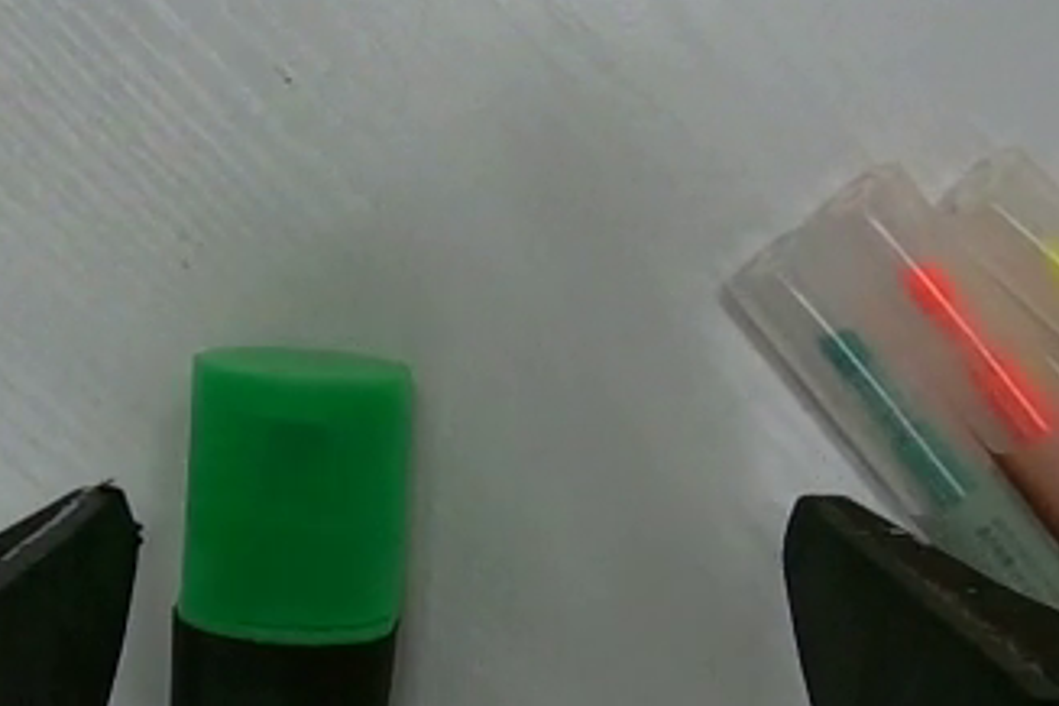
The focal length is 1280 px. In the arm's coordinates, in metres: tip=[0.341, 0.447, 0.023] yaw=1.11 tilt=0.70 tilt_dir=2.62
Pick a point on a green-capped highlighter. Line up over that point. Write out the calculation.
Green-capped highlighter: pixel (302, 435)
Spot straight below the gripper: (448, 484)
Offset right in the image ~ -0.017 m
Offset up in the image ~ 0.011 m
Image right, in the arm's axes = (cos(yaw), sin(yaw)) = (cos(1.11), sin(1.11)) = (0.445, 0.896)
Image up, in the arm's axes = (-sin(yaw), cos(yaw)) = (-0.896, 0.445)
Move = offset right * image right + offset up * image up = -0.017 * (0.445, 0.896) + 0.011 * (-0.896, 0.445) = (-0.017, -0.010) m
Target = tip + move = (0.341, 0.447) + (-0.017, -0.010) = (0.324, 0.437) m
Length of the move = sqrt((-0.017)**2 + (-0.010)**2) = 0.01972 m
Lined up before the move (within 0.02 m)? 0.01972 < 0.02, so yes
